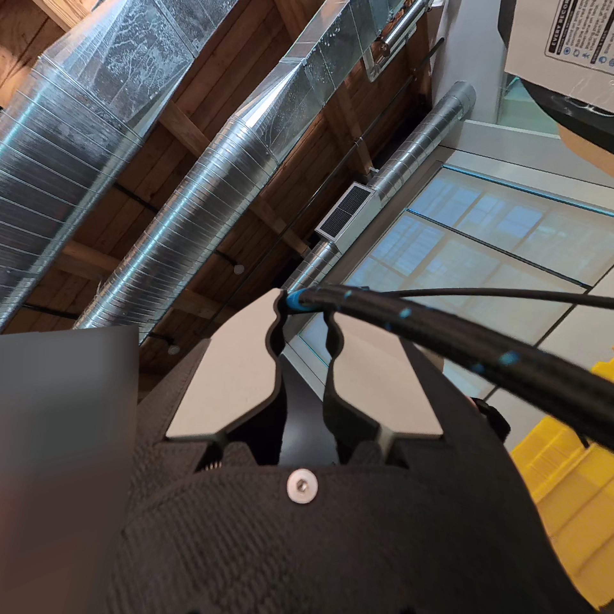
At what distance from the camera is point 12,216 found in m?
1.305

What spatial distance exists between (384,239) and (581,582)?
3.546 metres

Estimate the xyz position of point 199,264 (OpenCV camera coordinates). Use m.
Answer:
(-0.832, -0.329, 1.998)

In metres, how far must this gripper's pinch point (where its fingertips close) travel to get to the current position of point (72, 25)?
2.173

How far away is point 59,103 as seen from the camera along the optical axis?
120.3 cm

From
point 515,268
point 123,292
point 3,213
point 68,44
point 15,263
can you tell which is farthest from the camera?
point 515,268

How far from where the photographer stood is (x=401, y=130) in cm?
340.1

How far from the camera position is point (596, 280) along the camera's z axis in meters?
2.339

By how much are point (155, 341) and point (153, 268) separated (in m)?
1.584

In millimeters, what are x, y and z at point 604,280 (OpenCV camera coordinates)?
(2629, -231, 2278)

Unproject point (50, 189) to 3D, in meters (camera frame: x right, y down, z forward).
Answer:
(-1.329, -0.610, 1.334)

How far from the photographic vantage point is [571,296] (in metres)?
0.288

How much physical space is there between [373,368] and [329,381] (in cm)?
1.5

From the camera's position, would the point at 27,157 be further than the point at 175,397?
Yes

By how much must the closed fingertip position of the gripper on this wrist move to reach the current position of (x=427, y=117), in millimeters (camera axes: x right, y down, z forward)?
(1307, -2048, 2648)

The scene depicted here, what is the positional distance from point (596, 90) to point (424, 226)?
3.334m

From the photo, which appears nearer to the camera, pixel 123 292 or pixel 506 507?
pixel 506 507

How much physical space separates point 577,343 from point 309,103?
2.939 metres

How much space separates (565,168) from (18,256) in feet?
14.646

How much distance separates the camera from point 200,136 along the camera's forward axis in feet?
6.244

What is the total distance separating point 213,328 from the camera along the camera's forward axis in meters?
3.420

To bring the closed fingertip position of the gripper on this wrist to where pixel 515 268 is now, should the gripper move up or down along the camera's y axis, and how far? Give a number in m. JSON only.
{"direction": "up", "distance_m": 0.397}

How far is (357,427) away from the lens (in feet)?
0.223

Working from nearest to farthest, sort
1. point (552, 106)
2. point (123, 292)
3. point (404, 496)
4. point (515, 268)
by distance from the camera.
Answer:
point (404, 496), point (552, 106), point (123, 292), point (515, 268)

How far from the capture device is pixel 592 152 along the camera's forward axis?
1.059 feet

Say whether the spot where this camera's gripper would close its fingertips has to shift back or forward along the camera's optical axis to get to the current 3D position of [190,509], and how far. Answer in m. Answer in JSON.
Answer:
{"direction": "back", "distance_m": 0.098}

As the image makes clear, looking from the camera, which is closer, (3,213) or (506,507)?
(506,507)
